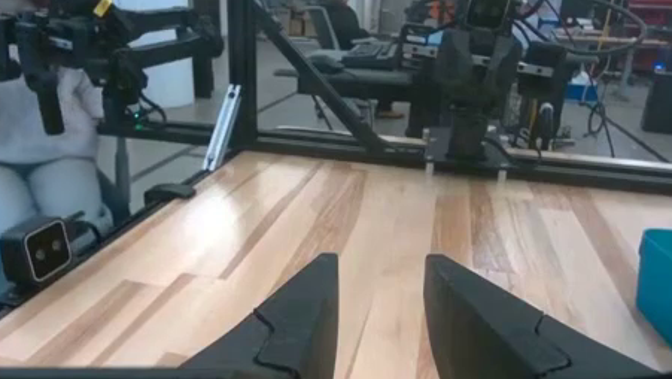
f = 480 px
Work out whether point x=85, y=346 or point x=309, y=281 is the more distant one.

Point x=85, y=346

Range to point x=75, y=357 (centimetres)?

Approx. 34.0 cm

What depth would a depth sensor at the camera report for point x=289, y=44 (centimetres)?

Approx. 74.6 cm

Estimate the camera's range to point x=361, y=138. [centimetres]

Approx. 76.0 cm

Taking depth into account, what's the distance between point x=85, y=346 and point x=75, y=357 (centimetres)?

Approx. 1.1 cm

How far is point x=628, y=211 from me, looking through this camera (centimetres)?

Approx. 63.1 cm

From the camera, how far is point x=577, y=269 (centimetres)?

Approx. 48.5 cm

